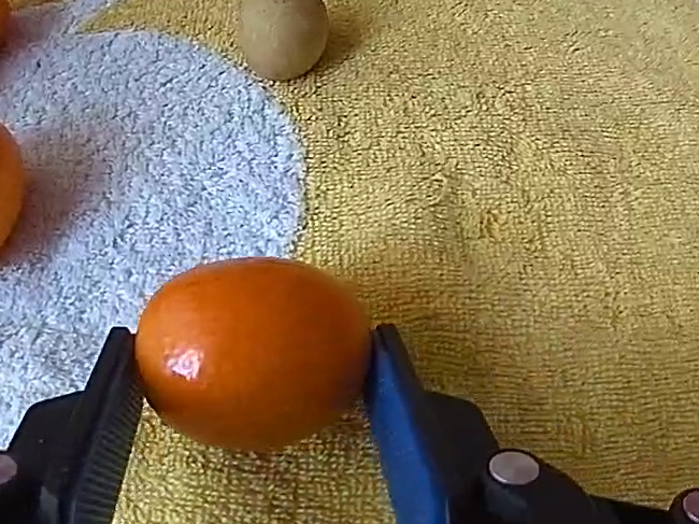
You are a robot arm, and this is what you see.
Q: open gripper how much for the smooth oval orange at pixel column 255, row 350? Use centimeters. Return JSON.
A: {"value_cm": 4}
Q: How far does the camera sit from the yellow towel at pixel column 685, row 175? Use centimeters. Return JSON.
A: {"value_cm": 14}
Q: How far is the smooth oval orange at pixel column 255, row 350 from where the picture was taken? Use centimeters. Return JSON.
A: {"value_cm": 10}
